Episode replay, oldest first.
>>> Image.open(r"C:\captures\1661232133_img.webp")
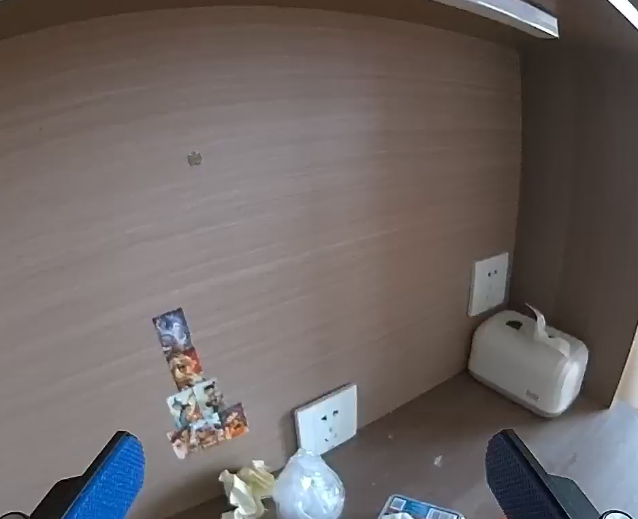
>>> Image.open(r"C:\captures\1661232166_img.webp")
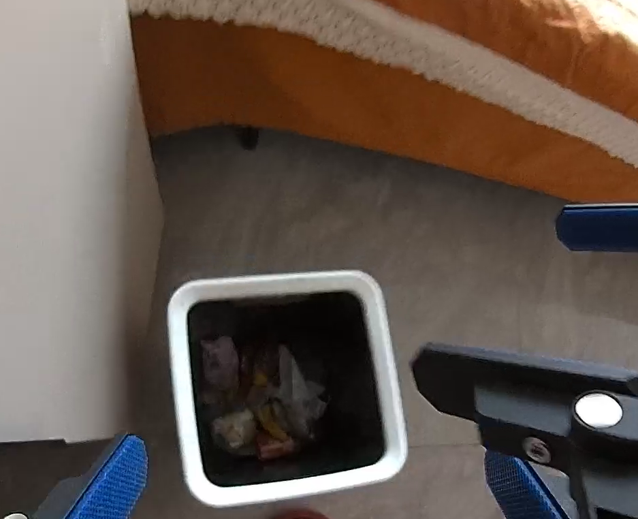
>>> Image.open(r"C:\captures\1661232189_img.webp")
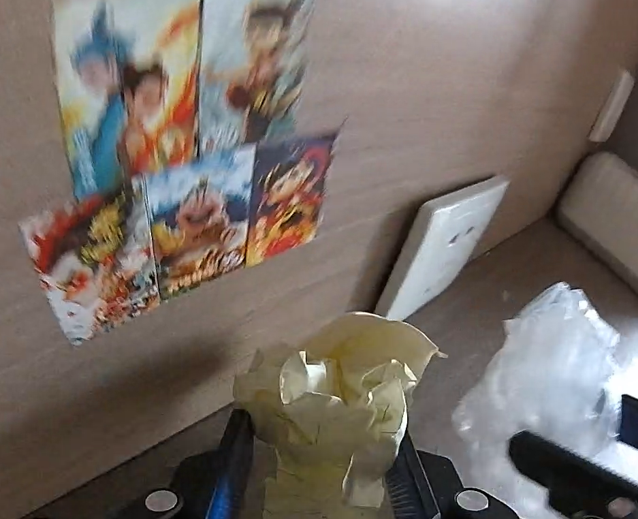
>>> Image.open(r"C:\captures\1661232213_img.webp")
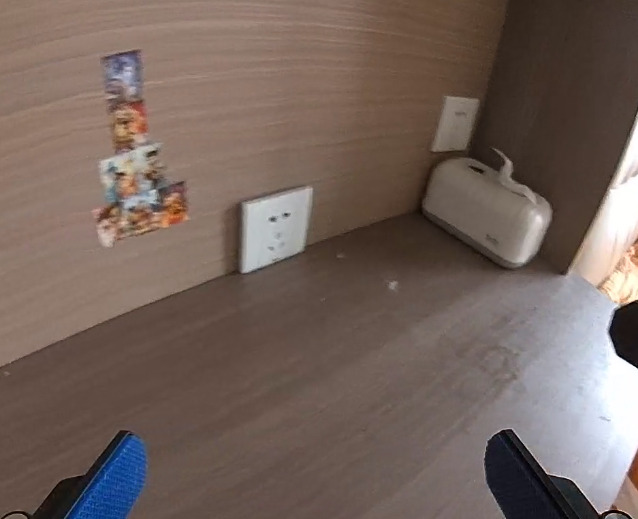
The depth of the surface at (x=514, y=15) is 19 inches.
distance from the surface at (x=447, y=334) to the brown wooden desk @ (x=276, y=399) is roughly 8 inches
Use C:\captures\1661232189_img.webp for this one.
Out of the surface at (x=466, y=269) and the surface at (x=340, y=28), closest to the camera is the surface at (x=340, y=28).
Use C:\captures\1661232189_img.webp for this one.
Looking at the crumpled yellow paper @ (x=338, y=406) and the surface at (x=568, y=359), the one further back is the surface at (x=568, y=359).
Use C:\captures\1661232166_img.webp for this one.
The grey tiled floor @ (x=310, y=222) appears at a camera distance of 30 inches.
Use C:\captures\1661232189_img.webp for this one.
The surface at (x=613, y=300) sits 13 inches from the camera.
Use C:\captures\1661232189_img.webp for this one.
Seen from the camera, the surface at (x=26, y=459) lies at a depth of 4 inches.
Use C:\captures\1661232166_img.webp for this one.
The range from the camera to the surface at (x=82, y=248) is 11 inches.
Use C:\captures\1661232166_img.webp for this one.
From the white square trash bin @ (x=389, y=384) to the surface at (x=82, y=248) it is 12 inches.
